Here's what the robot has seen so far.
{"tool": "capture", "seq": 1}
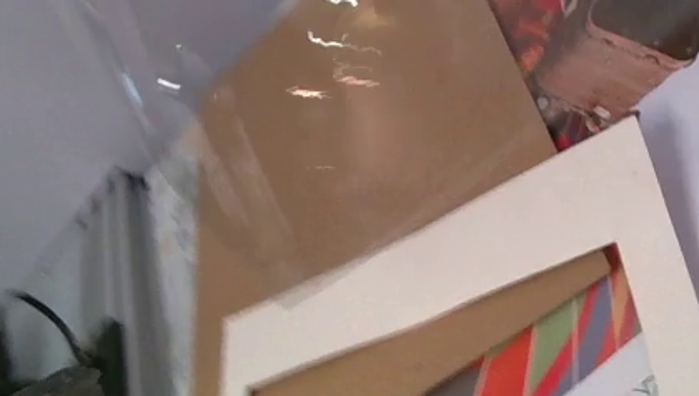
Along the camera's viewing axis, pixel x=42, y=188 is 783 mm out.
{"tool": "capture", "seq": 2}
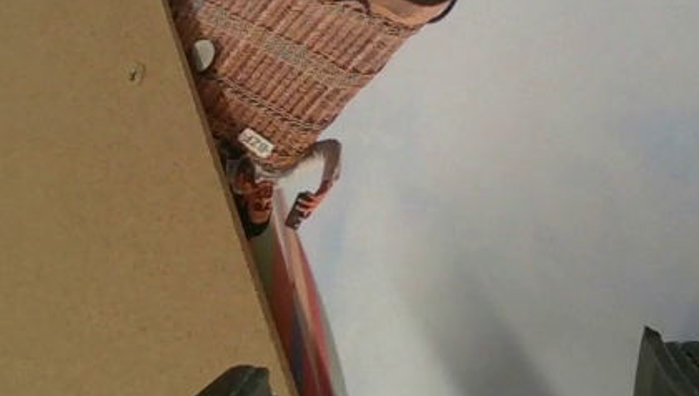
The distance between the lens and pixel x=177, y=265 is 153 mm.
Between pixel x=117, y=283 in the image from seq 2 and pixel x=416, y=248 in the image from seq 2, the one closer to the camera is pixel x=416, y=248 in the image from seq 2.
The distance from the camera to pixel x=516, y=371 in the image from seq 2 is 109 mm.
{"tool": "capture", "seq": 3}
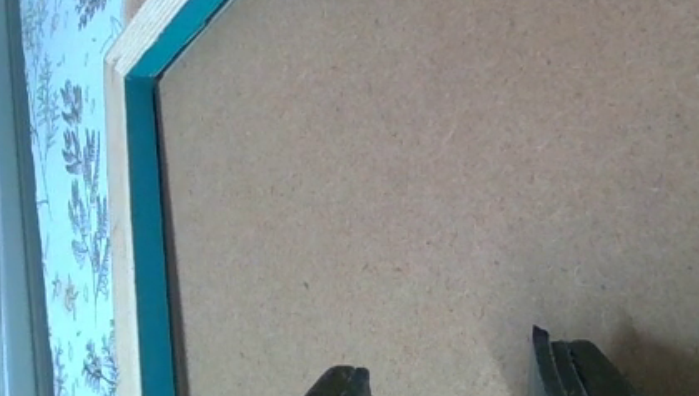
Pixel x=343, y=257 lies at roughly 143 mm from the camera.
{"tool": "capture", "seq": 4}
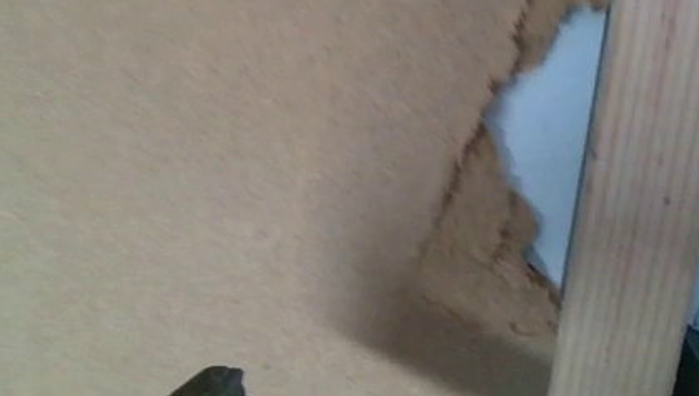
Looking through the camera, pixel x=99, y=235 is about 143 mm away.
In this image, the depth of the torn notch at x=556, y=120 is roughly 99 mm.
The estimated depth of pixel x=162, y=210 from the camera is 135 mm.
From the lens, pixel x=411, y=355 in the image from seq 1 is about 367 mm away.
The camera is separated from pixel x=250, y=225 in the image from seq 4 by 128 mm.
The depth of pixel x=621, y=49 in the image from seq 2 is 108 mm.
